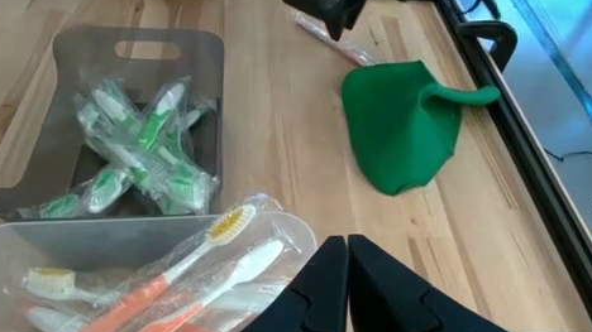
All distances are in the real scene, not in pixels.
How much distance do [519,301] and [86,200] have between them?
0.331m

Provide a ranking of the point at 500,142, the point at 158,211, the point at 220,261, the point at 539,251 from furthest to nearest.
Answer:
the point at 500,142 > the point at 539,251 > the point at 158,211 > the point at 220,261

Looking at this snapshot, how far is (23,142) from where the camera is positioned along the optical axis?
37.6 centimetres

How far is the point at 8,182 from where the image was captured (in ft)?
1.143

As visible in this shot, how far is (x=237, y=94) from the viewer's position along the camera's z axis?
446 millimetres

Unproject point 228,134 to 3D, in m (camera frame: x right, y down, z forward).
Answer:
(-0.066, -0.031, 0.407)

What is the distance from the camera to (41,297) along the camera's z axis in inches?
10.02

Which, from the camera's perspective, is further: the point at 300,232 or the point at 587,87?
the point at 587,87

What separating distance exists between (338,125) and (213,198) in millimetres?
209

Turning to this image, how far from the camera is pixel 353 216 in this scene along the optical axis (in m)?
0.361

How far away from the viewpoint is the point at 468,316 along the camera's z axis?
0.200 ft

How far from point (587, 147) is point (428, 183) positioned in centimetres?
182.0

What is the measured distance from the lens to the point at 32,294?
0.835 feet

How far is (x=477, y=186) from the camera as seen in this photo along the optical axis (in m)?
0.398

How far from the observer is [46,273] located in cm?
25.7

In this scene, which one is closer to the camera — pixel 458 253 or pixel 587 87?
pixel 458 253

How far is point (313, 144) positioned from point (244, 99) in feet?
0.305

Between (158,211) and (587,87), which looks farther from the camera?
(587,87)

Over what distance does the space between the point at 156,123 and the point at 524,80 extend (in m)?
2.180

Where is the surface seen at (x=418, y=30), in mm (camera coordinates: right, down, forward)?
(169, -187, 565)

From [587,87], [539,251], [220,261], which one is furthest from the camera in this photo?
[587,87]

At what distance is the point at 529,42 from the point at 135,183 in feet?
8.511

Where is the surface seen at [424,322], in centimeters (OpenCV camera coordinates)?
(1.9, 2.3, 5.9)
